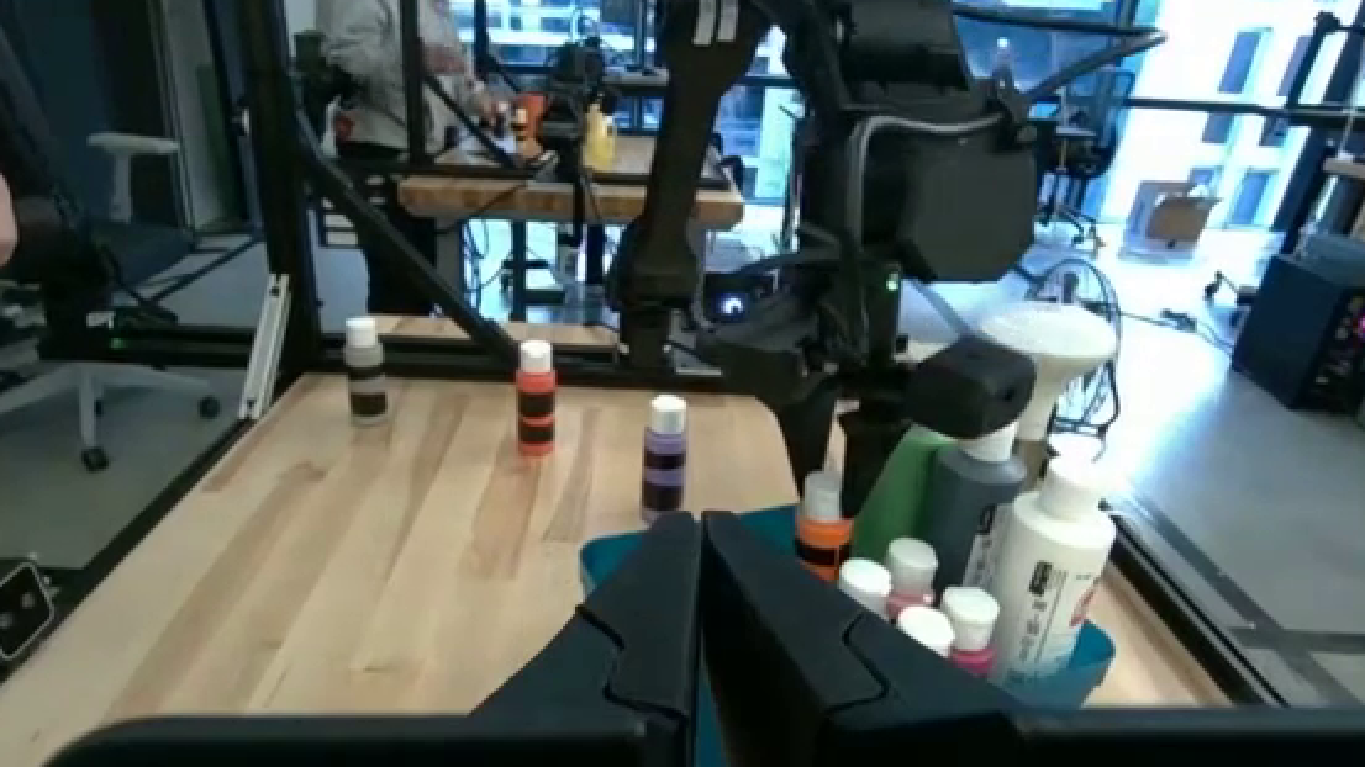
<question>Which side, right or left, should the arm veer to avoid clipping the tall white bottle @ [1062, 531]?</question>
<answer>left</answer>
<question>Which way, left or right, is the wrong direction to pan the camera to centre the tall white bottle @ [1062, 531]?</question>
<answer>left</answer>
